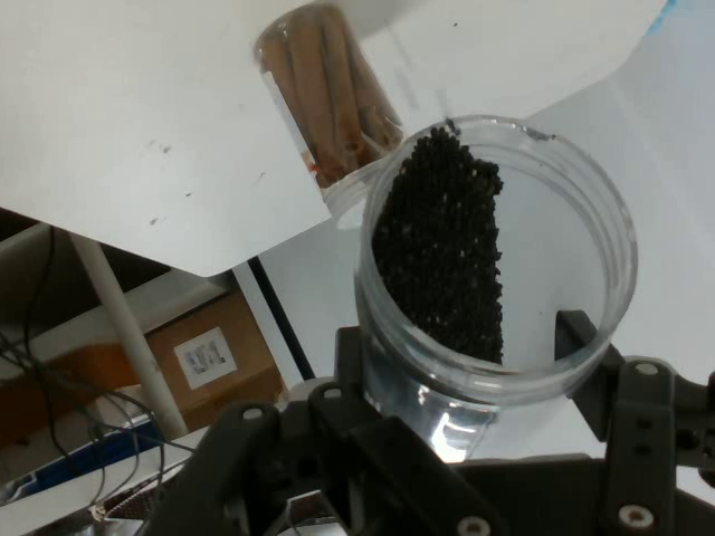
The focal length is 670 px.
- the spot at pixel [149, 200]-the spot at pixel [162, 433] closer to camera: the spot at pixel [149, 200]
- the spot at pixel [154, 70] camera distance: 38.1 centimeters
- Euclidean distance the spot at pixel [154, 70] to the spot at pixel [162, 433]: 88.7 centimeters
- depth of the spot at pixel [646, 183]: 106.0 centimeters
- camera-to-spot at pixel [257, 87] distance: 45.3 centimeters
